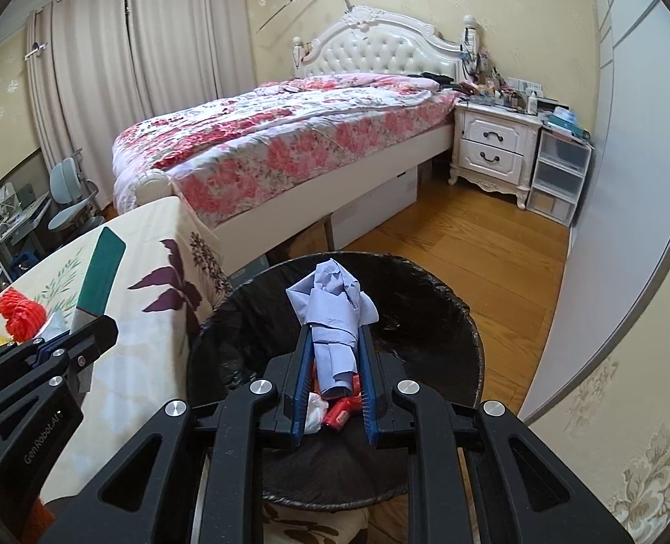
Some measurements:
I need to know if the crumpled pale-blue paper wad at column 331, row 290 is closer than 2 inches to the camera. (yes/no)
no
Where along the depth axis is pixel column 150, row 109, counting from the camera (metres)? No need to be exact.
Pixel column 150, row 109 appears at a camera distance of 1.99 metres.
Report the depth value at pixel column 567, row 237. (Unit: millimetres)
In this image, the depth of pixel column 567, row 237 is roughly 1163 millimetres.
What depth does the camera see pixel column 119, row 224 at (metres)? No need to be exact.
Pixel column 119, row 224 appears at a camera distance of 0.33 metres.
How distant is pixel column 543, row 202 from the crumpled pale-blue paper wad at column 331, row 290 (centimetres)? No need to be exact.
Between the crumpled pale-blue paper wad at column 331, row 290 and pixel column 543, row 202, the distance is 176 centimetres.
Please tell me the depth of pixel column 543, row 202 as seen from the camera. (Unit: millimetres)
Pixel column 543, row 202 is at a depth of 1297 millimetres.
